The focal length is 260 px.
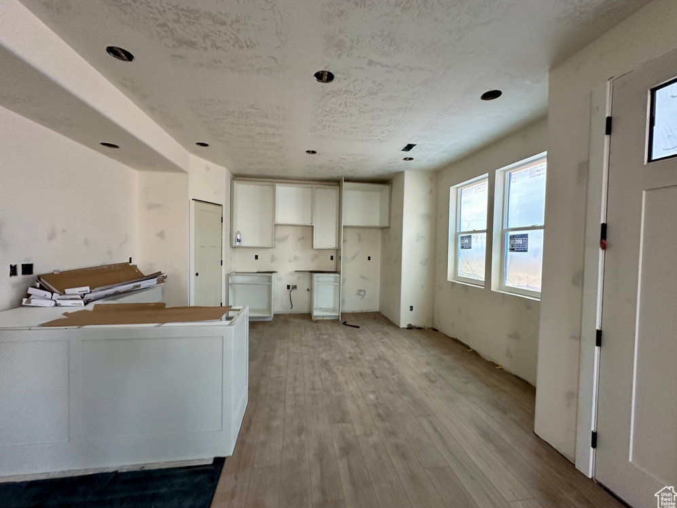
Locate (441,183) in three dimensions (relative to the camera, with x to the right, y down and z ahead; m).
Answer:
(1.67, -1.14, 4.21)

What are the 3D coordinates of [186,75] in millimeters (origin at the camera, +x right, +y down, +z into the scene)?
(-1105, -1294, 1873)

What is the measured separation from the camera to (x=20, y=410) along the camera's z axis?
1475mm

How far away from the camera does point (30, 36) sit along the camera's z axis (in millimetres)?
1386

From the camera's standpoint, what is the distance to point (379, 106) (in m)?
2.28

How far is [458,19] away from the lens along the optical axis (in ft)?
4.60

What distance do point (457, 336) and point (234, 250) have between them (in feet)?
13.6

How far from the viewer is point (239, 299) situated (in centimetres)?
491

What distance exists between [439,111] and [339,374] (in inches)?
110

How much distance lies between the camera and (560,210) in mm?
1753

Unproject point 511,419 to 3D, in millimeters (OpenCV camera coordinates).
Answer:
(1396, 1333, 2095)

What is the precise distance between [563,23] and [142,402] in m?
3.26

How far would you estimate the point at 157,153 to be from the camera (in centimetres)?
277

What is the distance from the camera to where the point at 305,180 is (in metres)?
4.97

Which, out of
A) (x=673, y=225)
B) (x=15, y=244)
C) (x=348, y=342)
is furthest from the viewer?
(x=348, y=342)

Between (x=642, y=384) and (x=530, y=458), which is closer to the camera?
(x=642, y=384)

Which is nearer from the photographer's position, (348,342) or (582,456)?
(582,456)

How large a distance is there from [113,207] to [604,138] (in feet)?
14.4

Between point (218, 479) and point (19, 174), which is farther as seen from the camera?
point (19, 174)

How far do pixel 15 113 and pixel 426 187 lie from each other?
4.58m

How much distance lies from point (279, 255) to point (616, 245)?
15.2 feet

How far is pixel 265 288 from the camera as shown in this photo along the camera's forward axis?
4.98 m

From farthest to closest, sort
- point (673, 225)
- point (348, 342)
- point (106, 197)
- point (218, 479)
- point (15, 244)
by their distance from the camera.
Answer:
point (348, 342)
point (106, 197)
point (15, 244)
point (218, 479)
point (673, 225)
